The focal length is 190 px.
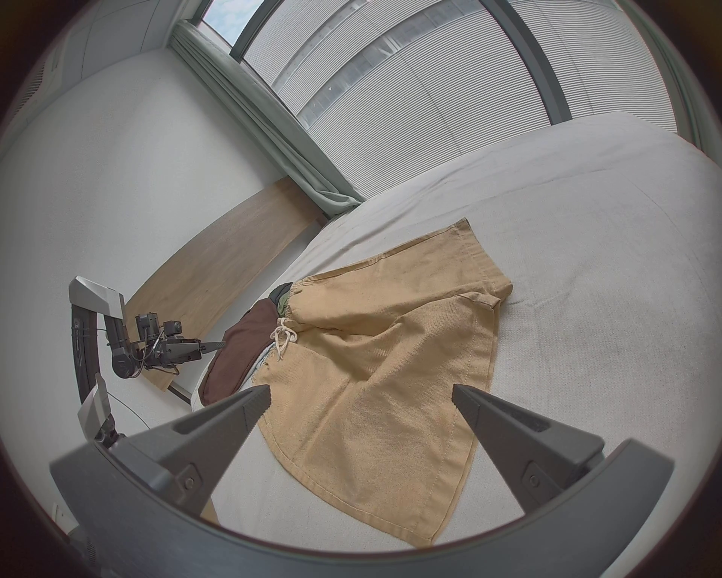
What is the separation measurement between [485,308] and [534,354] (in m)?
0.066

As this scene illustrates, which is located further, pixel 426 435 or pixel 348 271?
pixel 348 271

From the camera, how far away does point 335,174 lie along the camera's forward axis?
1.155 m

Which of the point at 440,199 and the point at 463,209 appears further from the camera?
the point at 440,199

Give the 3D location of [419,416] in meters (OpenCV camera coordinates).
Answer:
(0.055, 0.118, 0.157)

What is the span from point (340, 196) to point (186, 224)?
942 mm

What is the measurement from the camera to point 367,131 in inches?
37.70

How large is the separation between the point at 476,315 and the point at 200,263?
113.3 cm

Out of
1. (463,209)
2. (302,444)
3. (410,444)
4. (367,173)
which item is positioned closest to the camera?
(410,444)

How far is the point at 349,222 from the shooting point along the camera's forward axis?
3.222ft

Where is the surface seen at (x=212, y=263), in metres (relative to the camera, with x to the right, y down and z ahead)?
(-0.764, -0.135, 0.856)

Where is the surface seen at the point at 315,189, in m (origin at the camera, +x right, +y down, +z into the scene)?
(-0.301, -0.668, 1.206)

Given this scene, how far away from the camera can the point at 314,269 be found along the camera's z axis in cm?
67.9

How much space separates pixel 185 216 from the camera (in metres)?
0.802

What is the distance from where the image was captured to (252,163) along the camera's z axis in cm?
109.4

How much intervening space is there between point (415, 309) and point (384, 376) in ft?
0.261

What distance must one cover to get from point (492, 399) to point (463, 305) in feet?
0.455

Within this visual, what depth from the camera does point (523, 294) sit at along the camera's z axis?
17.9 centimetres

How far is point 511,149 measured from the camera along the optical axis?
0.497 metres

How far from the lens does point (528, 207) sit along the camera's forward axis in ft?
0.856

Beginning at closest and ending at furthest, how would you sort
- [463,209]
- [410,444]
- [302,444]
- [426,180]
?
[410,444], [302,444], [463,209], [426,180]

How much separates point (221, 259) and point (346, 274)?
813 millimetres
